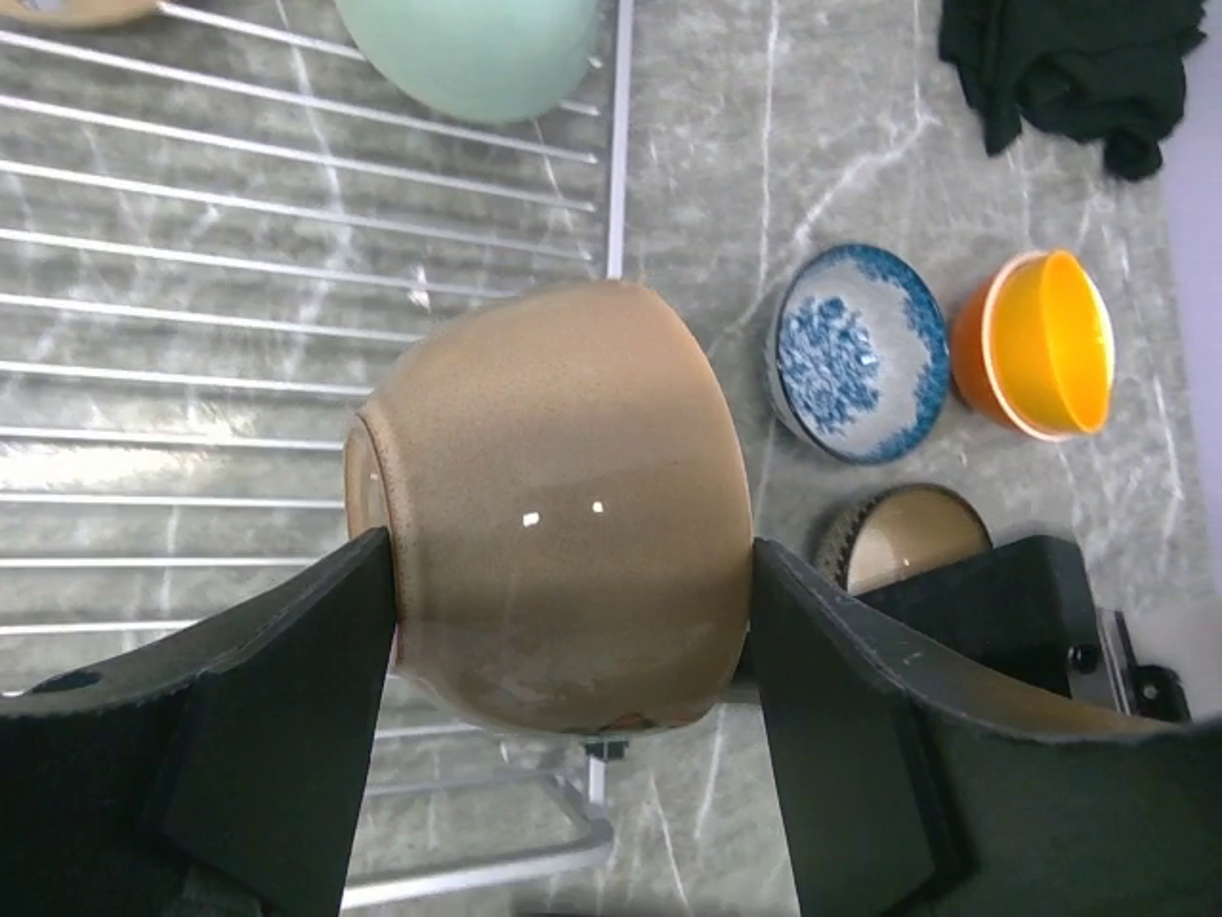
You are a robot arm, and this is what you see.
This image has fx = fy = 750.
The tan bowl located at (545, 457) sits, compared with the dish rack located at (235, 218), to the right in the photo.
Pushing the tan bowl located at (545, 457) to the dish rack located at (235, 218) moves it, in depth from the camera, farther
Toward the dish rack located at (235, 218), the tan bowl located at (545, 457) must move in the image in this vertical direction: up.
